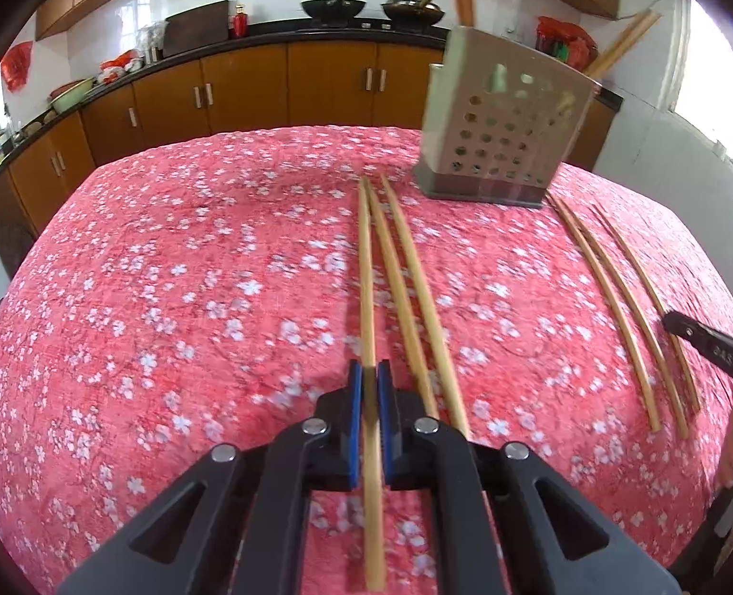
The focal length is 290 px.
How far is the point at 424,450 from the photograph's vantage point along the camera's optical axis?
0.072 metres

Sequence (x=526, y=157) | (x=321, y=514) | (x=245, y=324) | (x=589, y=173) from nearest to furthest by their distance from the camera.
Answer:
(x=321, y=514) < (x=245, y=324) < (x=526, y=157) < (x=589, y=173)

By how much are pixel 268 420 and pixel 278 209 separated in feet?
0.493

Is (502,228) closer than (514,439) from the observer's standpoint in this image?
No

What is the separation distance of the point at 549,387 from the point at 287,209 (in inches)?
8.16

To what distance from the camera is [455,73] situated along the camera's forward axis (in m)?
0.145

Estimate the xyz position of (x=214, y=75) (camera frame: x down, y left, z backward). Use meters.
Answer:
(-0.949, 0.650, -0.852)

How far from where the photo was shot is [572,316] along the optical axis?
0.527ft

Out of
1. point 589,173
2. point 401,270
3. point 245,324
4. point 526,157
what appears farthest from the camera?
point 589,173

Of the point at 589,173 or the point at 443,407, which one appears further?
the point at 589,173

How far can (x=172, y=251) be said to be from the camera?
0.170 metres

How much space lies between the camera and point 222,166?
246 mm

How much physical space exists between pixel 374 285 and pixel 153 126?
1517 millimetres

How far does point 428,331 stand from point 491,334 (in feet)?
0.122

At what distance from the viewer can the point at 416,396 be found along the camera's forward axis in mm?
96

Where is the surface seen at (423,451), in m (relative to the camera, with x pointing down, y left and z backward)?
(0.042, -0.016, -0.072)

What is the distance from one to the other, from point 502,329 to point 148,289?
21.6 cm

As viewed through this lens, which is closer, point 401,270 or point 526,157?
point 401,270

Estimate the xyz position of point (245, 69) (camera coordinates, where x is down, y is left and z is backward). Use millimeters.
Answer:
(-957, 511, -873)

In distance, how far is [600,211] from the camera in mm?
270

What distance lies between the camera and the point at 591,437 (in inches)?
4.32

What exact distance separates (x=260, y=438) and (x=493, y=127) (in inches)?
9.57

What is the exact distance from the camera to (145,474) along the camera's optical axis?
0.086 metres
